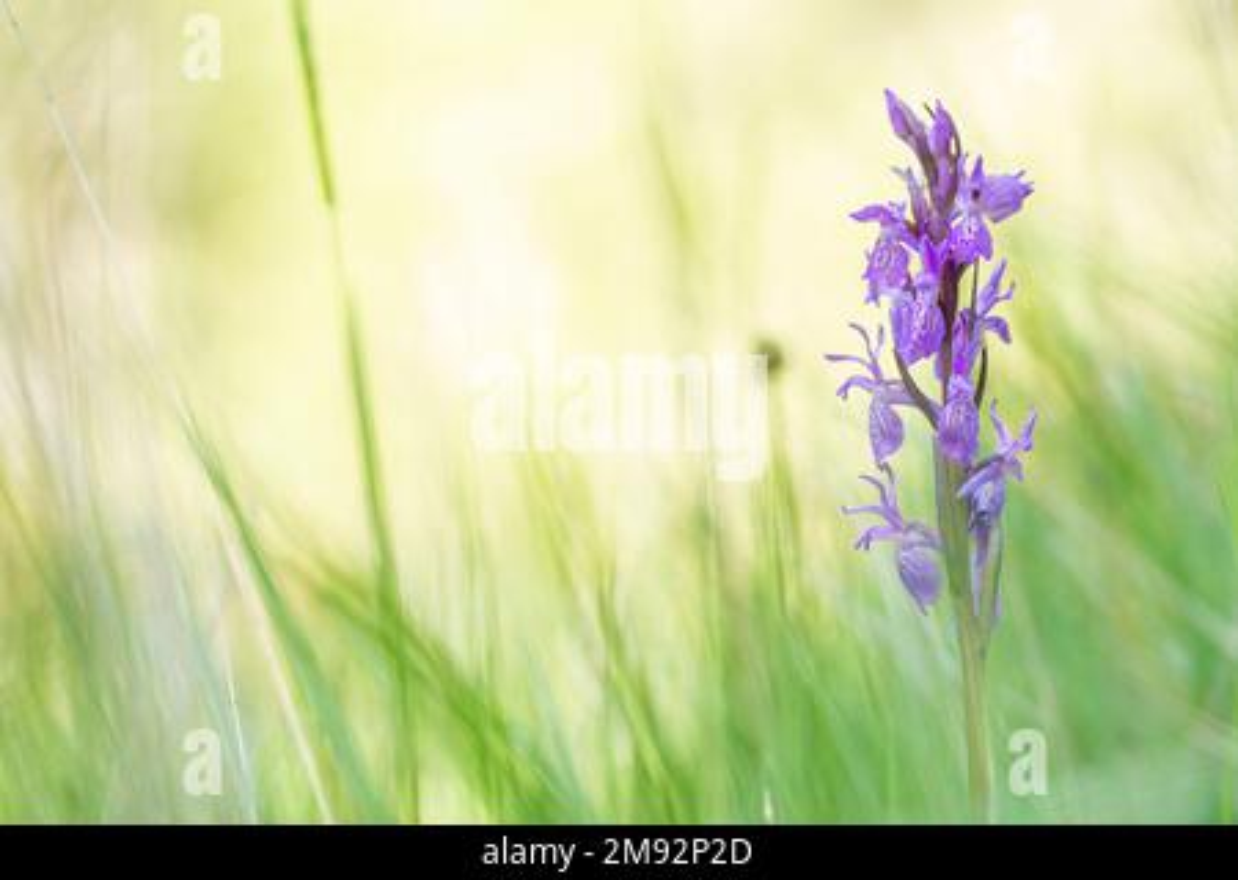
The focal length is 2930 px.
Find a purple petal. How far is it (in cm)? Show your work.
Position in the image: (958, 424)
Edges: (958, 378), (958, 463)
Size in the image = 463 - 378 = 85 px
Real size ≈ 1.2 cm
Depth = focal length × real size / size in the image = 2930 × 1.2 / 85 = 41.4 cm
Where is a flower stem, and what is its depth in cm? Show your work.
Position in the image: (967, 633)
Edges: (939, 449), (986, 820)
Size in the image = √((986 - 939)² + (820 - 449)²) = 374 px
Real size ≈ 5.4 cm
Depth = focal length × real size / size in the image = 2930 × 5.4 / 374 = 42.3 cm
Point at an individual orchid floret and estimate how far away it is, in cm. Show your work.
Position in the image: (903, 537)
Edges: (865, 477), (936, 598)
Size in the image = √((936 - 865)² + (598 - 477)²) = 140 px
Real size ≈ 2.1 cm
Depth = focal length × real size / size in the image = 2930 × 2.1 / 140 = 44.0 cm
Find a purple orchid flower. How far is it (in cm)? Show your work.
Position in the image: (950, 400)
Edges: (928, 108), (978, 818)
Size in the image = √((978 - 928)² + (818 - 108)²) = 712 px
Real size ≈ 10.3 cm
Depth = focal length × real size / size in the image = 2930 × 10.3 / 712 = 42.4 cm
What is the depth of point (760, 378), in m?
0.511
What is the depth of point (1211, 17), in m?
0.574
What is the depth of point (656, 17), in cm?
56.3
